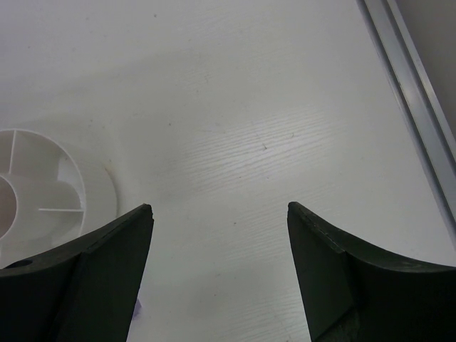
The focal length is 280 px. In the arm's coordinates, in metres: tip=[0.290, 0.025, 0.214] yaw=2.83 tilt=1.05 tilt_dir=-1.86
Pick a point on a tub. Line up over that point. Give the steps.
Tub: pixel (43, 192)
Spot straight below the gripper: (231, 217)
Gap right in the image ≈ -0.174 m
Gap up in the image ≈ 0.023 m
Image right, in the arm's axes = (cos(yaw), sin(yaw)) = (cos(2.83), sin(2.83)) = (-0.952, 0.307)
Image up, in the arm's axes = (-sin(yaw), cos(yaw)) = (-0.307, -0.952)
Move = gap right × image right + gap up × image up = -0.174 × (-0.952, 0.307) + 0.023 × (-0.307, -0.952) = (0.159, -0.075) m
New position = tip + move = (0.290, 0.025) + (0.159, -0.075) = (0.449, -0.050) m
Distance to move = √(0.159² + (-0.075)²) = 0.176 m
Lined up before the move (within 0.02 m)? 0.176 ≥ 0.02, so no
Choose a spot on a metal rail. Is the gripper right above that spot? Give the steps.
Metal rail: pixel (417, 100)
Spot straight below the gripper: (231, 217)
Gap right in the image ≈ 0.241 m
Gap up in the image ≈ 0.147 m
Image right, in the arm's axes = (cos(yaw), sin(yaw)) = (cos(2.83), sin(2.83)) = (-0.952, 0.307)
Image up, in the arm's axes = (-sin(yaw), cos(yaw)) = (-0.307, -0.952)
Move = gap right × image right + gap up × image up = 0.241 × (-0.952, 0.307) + 0.147 × (-0.307, -0.952) = (-0.275, -0.066) m
New position = tip + move = (0.290, 0.025) + (-0.275, -0.066) = (0.015, -0.041) m
Distance to move = √((-0.275)² + (-0.066)²) = 0.283 m
Lined up (within 0.02 m)? 0.283 ≥ 0.02, so no
